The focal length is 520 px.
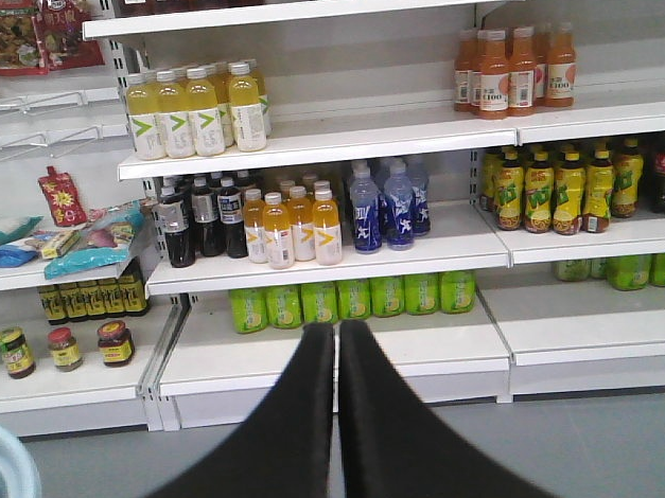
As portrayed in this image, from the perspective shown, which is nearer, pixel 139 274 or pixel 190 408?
pixel 190 408

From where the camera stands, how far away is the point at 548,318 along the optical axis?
146.9cm

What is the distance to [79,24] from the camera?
4.342ft

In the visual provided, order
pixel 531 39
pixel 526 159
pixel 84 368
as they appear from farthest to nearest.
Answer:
pixel 84 368 > pixel 526 159 > pixel 531 39

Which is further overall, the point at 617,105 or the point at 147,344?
the point at 147,344

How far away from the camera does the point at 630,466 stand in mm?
1213

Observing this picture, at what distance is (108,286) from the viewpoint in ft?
5.11

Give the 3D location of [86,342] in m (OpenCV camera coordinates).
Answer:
(-0.710, 0.271, 1.538)

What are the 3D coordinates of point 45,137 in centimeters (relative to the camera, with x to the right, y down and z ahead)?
(-79.8, -31.2, 145.9)

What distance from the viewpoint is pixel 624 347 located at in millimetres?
1343

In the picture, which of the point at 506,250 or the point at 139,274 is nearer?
the point at 506,250

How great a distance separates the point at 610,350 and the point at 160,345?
3.929 feet

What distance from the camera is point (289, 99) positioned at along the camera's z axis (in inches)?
56.97

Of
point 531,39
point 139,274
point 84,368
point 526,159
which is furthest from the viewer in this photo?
point 139,274

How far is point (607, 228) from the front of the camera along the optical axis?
4.410ft

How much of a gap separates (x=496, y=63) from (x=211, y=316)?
3.503ft

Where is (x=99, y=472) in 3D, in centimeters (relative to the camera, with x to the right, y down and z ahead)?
(-57.9, 55.4, 133.5)

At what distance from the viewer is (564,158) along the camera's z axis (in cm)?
130.8

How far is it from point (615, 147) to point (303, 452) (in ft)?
5.01

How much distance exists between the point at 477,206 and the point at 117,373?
1107mm

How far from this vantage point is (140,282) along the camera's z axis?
1588 mm

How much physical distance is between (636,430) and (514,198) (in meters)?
0.63

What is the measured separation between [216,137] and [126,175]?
0.22m
